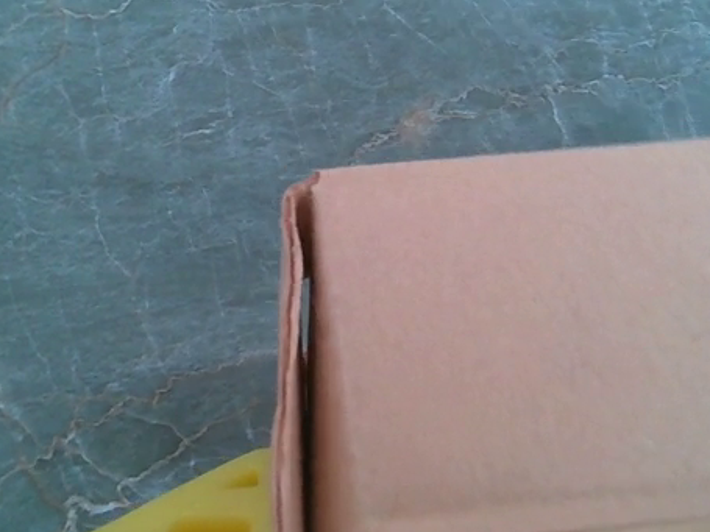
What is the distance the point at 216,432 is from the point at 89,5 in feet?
0.42

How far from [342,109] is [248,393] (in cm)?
9.4

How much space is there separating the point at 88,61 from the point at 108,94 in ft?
0.04

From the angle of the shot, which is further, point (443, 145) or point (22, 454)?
point (443, 145)

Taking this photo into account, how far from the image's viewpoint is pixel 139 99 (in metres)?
0.17

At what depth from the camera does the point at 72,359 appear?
14.9cm

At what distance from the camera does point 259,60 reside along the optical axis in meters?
0.19

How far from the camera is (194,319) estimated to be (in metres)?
0.16

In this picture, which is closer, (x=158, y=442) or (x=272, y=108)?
(x=158, y=442)

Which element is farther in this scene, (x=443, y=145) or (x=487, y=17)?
(x=487, y=17)

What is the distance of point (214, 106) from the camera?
0.592ft

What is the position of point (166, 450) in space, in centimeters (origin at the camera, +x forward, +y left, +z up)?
(15.3, 4.8, -4.7)

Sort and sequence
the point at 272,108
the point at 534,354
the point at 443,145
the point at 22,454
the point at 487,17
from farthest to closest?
the point at 487,17 > the point at 443,145 > the point at 272,108 > the point at 22,454 > the point at 534,354

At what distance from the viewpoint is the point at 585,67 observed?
0.812ft

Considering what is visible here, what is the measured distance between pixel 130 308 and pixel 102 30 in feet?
0.27

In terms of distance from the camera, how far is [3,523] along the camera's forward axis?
0.444 ft

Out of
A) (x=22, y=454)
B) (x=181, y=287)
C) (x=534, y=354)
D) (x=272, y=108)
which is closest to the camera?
(x=534, y=354)

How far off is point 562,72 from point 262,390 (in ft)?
0.55

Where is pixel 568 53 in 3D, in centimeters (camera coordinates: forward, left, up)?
(24.5, -8.3, 8.3)

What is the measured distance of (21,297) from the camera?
0.484 feet

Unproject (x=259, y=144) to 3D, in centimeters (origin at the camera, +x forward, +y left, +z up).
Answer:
(18.3, 2.9, 3.7)

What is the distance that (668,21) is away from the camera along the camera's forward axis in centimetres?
27.5

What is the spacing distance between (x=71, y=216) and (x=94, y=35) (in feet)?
0.18
